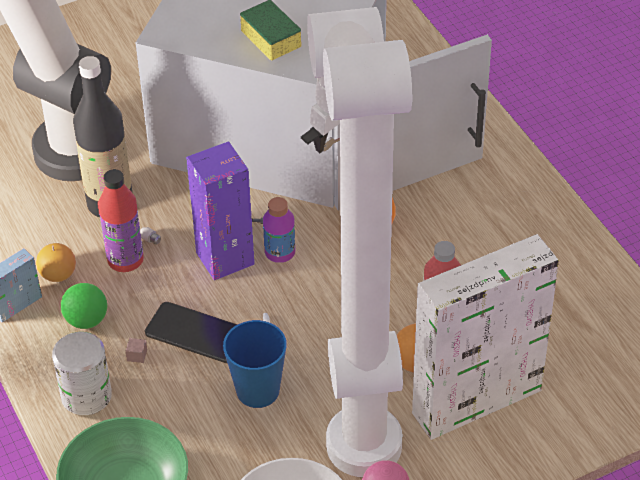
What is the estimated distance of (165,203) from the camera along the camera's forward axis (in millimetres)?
2799

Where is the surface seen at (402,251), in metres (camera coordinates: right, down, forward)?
(0.130, 0.018, 2.723)

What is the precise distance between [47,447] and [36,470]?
1004 mm

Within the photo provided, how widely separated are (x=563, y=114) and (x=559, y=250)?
1449mm

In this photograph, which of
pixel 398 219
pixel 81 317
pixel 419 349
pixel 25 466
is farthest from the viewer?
pixel 25 466

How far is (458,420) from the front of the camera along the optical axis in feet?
8.133

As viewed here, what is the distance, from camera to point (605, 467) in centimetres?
245.3

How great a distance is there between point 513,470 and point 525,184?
562mm

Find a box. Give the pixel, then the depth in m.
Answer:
[482,335], 2.356 m

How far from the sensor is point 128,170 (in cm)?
274.2

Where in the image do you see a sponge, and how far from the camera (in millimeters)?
[270, 29], 2628 millimeters

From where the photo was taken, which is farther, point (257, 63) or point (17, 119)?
point (17, 119)

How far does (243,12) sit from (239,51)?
61 millimetres

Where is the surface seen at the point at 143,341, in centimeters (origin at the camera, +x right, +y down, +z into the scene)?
(-26.3, 15.1, 257.5)

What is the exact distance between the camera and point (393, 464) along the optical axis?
2378 millimetres

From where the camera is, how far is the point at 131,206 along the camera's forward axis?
8.570ft

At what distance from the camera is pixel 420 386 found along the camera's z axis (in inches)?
95.90

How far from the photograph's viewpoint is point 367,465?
2.414m

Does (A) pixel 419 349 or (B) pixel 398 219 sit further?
(B) pixel 398 219
